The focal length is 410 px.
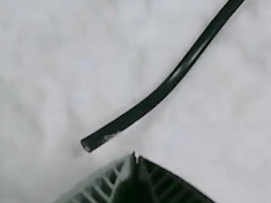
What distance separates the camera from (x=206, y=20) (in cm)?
15.5

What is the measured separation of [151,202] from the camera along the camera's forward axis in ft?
0.357

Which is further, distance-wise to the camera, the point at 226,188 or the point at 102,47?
the point at 102,47

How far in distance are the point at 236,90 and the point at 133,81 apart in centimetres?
3.8

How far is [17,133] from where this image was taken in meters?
0.163

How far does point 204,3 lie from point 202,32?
0.012 metres

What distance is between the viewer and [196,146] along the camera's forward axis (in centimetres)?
14.4

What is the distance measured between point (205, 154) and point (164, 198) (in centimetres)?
4.0

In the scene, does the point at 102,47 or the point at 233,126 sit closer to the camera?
the point at 233,126

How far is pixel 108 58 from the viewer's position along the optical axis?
16.2cm

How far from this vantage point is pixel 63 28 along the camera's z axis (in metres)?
0.170

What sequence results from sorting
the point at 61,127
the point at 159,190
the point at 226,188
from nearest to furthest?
1. the point at 159,190
2. the point at 226,188
3. the point at 61,127

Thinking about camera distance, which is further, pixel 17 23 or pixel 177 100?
pixel 17 23

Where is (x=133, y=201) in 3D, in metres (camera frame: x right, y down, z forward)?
(0.000, 0.029, 0.120)

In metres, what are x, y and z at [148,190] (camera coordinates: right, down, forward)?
(0.003, 0.024, 0.111)

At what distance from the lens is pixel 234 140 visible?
141mm

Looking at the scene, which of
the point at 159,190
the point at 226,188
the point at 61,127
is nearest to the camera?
the point at 159,190

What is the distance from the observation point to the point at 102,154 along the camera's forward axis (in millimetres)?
152

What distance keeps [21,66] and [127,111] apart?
0.056 meters

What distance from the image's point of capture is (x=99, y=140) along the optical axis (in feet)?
0.432

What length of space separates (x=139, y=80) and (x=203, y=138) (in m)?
0.033

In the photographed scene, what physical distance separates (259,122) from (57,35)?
0.087 metres

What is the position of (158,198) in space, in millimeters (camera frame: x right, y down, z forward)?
(6, 25, 107)
